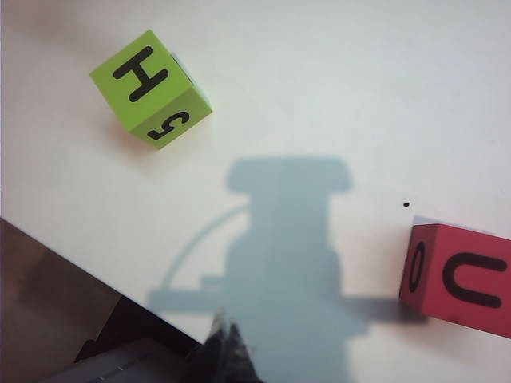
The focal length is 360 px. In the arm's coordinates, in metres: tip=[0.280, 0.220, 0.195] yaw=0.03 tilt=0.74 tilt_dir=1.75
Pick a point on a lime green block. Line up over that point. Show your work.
Lime green block: at (148, 88)
Where the gripper would land: (280, 284)
Offset right in the image ≈ -0.081 m
Offset up in the image ≈ 0.123 m
Image right, in the arm's axes = (cos(yaw), sin(yaw)) = (cos(0.03), sin(0.03)) = (1.000, 0.030)
Image up, in the arm's axes = (-sin(yaw), cos(yaw)) = (-0.030, 1.000)
Move = offset right × image right + offset up × image up = -0.081 × (1.000, 0.030) + 0.123 × (-0.030, 1.000) = (-0.085, 0.121) m
Goal = tip + move = (0.280, 0.220) + (-0.085, 0.121) = (0.195, 0.341) m
Distance to move = √((-0.085)² + 0.121²) = 0.148 m
Already lined up (within 0.02 m)? 0.148 ≥ 0.02, so no
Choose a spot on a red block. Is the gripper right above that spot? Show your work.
Red block: at (459, 279)
Where the gripper would land: (280, 284)
Offset right in the image ≈ 0.100 m
Offset up in the image ≈ 0.010 m
Image right, in the arm's axes = (cos(yaw), sin(yaw)) = (cos(0.03), sin(0.03)) = (1.000, 0.030)
Image up, in the arm's axes = (-sin(yaw), cos(yaw)) = (-0.030, 1.000)
Move = offset right × image right + offset up × image up = 0.100 × (1.000, 0.030) + 0.010 × (-0.030, 1.000) = (0.100, 0.013) m
Goal = tip + move = (0.280, 0.220) + (0.100, 0.013) = (0.380, 0.233) m
Distance to move = √(0.100² + 0.013²) = 0.101 m
Lined up (within 0.02 m)? 0.101 ≥ 0.02, so no
